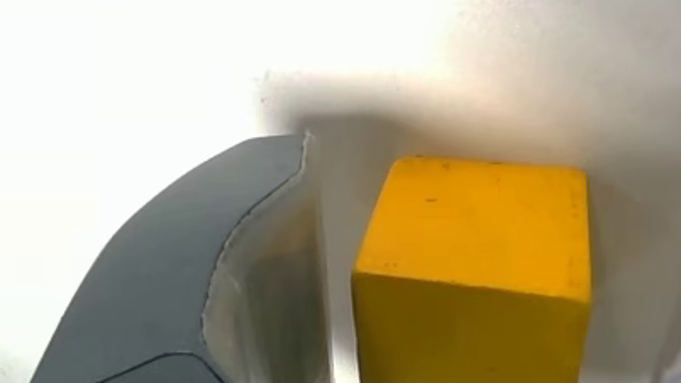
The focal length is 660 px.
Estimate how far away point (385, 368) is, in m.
0.122
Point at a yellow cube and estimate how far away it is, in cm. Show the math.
Position in the image: (471, 273)
Edge pixels: (352, 277), (589, 293)
Span in pixels = sqrt((589 - 352)^2 + (293 - 277)^2) = 238 px
Physical span ≈ 3.9 cm
Depth = focal length * physical span / span in pixels = 660 * 3.9 / 238 = 10.8 cm
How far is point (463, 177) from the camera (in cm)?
13.6
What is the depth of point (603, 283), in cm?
15.0
